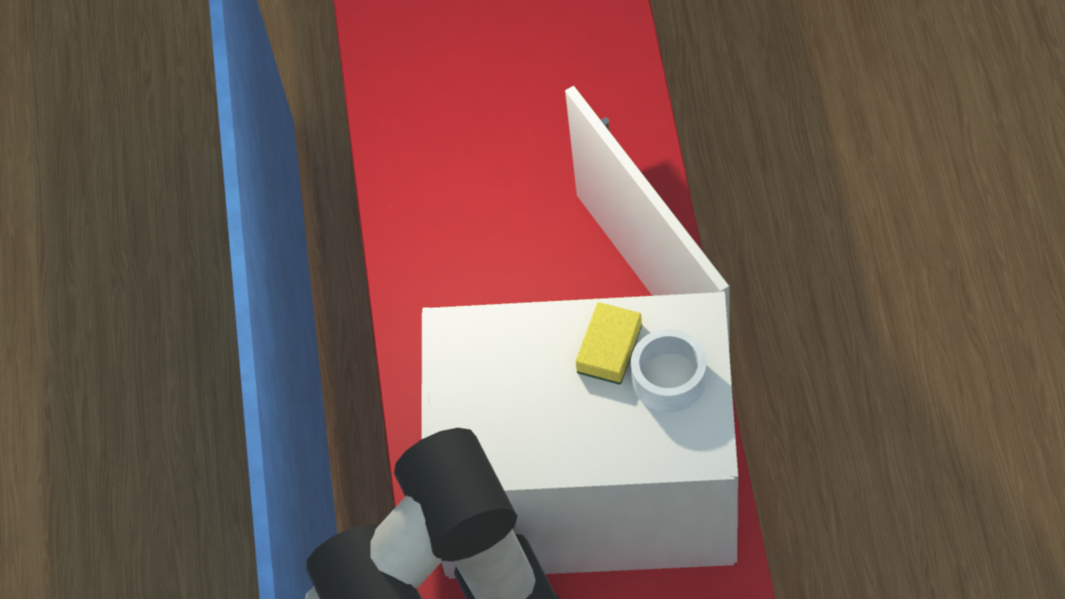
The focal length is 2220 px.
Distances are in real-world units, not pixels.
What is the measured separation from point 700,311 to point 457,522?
1.864 ft

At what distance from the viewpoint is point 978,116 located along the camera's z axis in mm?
4205

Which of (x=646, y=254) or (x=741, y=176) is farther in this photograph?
(x=741, y=176)

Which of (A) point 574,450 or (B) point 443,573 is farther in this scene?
(B) point 443,573

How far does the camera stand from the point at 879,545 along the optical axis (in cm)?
379.3

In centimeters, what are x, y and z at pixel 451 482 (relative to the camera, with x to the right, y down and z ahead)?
(-9.3, 21.1, 254.8)

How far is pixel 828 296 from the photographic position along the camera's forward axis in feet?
13.251

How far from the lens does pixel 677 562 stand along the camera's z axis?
305.0cm

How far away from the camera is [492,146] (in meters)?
3.433

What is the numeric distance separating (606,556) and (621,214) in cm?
50.5

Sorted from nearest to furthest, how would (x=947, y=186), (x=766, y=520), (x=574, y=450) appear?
(x=574, y=450) → (x=766, y=520) → (x=947, y=186)

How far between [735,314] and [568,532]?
1.164 m

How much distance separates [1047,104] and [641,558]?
1.608 m

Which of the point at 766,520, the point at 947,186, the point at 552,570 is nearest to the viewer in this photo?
the point at 552,570

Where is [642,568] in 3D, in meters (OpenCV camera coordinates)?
(0.153, 0.372, 3.066)

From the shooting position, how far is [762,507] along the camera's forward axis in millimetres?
3845

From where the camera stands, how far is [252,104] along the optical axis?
3.628 meters

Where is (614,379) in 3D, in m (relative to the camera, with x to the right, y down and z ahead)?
(0.107, 0.105, 2.885)

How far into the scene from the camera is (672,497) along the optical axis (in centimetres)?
286.3

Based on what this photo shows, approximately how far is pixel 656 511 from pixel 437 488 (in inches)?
17.54

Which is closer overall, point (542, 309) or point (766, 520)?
point (542, 309)

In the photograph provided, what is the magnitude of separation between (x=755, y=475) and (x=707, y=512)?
985 mm

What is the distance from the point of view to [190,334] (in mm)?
4102
